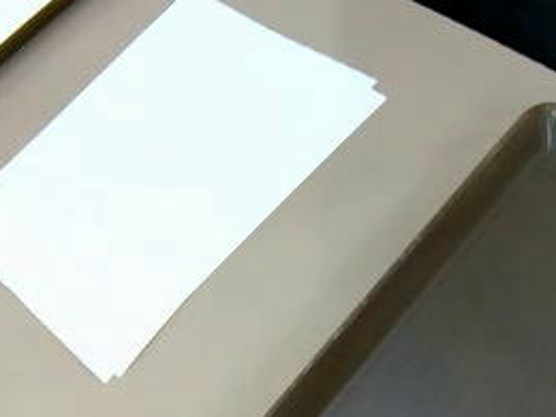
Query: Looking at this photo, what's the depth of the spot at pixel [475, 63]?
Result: ~53.4cm
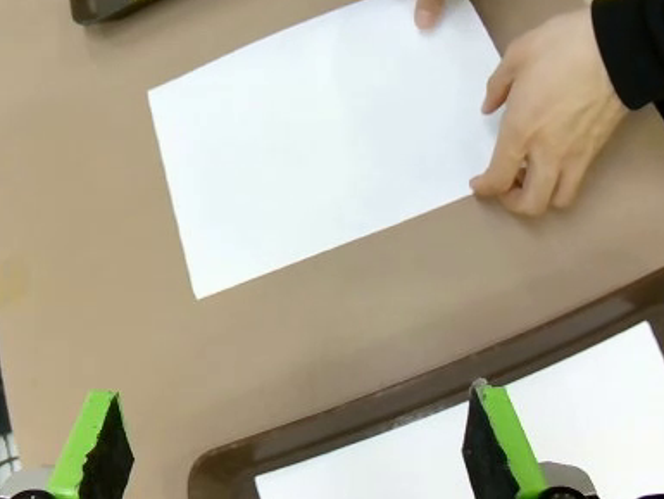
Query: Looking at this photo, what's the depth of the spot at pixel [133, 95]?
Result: ~49.3cm
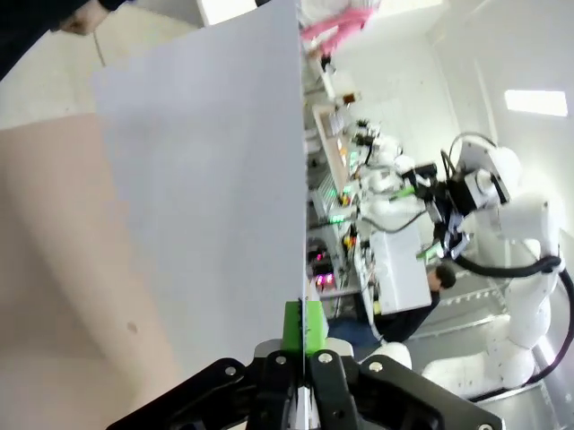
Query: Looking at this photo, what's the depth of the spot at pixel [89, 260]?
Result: ~28.0cm
